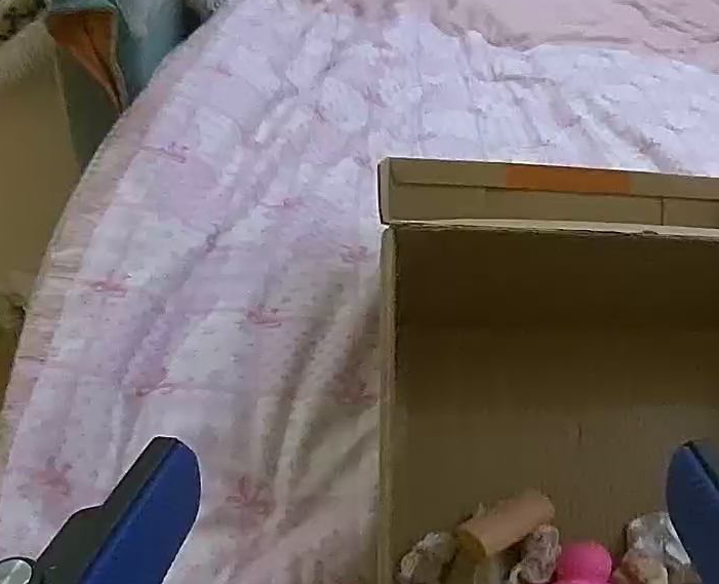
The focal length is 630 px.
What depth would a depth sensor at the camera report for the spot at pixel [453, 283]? 32.9cm
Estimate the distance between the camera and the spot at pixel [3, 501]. 31.9cm
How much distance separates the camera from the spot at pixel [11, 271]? 93.9cm
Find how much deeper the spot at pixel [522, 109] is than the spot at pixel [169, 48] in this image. 11.1cm
